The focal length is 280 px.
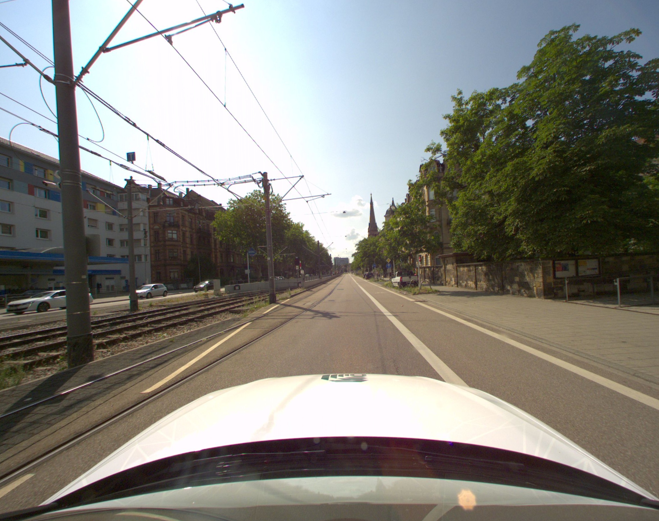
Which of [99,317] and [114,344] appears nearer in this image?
[114,344]

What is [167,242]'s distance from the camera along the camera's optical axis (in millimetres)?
52076

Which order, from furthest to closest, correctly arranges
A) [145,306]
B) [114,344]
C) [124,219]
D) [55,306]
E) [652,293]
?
1. [124,219]
2. [55,306]
3. [145,306]
4. [652,293]
5. [114,344]

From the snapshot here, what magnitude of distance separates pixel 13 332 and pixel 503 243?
71.7 ft

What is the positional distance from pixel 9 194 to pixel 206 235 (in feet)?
96.5

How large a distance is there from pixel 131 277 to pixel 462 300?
187 feet

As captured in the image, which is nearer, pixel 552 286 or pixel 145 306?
pixel 552 286

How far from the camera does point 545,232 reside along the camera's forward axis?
10782mm

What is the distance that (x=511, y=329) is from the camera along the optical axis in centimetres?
663

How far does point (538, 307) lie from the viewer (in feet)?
30.7

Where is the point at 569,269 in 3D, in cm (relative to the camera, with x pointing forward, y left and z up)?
(1116, -1011, -37)

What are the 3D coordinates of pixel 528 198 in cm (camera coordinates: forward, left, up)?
(1192, -884, 271)

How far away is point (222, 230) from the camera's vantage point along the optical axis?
59.2 meters

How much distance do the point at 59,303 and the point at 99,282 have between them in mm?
33446

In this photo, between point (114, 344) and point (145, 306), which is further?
point (145, 306)

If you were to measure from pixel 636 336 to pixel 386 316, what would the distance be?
5858mm

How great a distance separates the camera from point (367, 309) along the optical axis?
1126 centimetres

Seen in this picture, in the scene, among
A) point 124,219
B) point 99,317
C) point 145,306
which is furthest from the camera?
point 124,219

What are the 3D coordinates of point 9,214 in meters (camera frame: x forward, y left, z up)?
(35.99, 39.57, 5.61)

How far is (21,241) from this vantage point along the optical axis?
36800 mm

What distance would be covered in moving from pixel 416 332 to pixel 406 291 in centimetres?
1290

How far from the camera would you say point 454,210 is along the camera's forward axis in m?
18.1

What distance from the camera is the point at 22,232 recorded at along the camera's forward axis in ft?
121
